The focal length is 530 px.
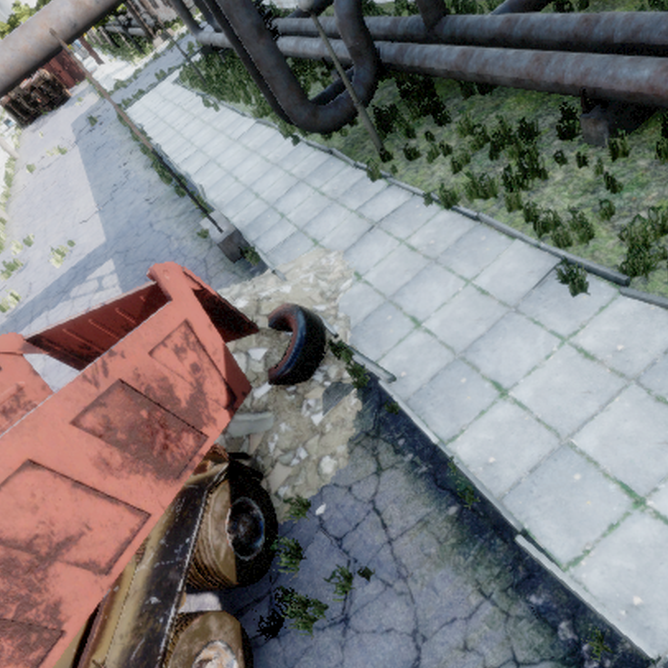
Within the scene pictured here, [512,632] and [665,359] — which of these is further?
[665,359]

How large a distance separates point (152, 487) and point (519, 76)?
337 inches

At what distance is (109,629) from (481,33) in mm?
11808

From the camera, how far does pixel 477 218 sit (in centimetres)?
878

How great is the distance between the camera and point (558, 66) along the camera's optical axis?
826 centimetres

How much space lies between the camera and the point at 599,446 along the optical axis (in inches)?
207

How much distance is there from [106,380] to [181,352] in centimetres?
110

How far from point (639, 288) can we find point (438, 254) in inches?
130

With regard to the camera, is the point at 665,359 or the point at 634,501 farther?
the point at 665,359

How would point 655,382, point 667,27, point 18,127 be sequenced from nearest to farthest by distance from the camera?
point 655,382, point 667,27, point 18,127

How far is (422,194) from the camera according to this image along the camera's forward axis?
33.0 feet

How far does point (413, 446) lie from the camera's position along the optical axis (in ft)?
21.4

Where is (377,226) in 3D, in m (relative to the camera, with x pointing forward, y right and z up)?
(10.38, 0.90, 2.05)

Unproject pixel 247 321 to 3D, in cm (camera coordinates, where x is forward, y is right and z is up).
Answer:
(717, -112, 13)

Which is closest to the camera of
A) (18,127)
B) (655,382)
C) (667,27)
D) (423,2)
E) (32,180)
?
(655,382)

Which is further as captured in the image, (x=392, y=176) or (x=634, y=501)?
(x=392, y=176)

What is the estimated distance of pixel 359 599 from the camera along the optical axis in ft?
18.2

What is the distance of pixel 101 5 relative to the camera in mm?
9737

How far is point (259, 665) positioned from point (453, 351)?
4535mm

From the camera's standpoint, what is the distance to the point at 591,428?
17.8ft

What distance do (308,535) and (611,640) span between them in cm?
355

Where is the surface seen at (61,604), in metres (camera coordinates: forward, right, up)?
(3.93, -2.00, -2.02)

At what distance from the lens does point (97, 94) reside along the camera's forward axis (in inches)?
1648
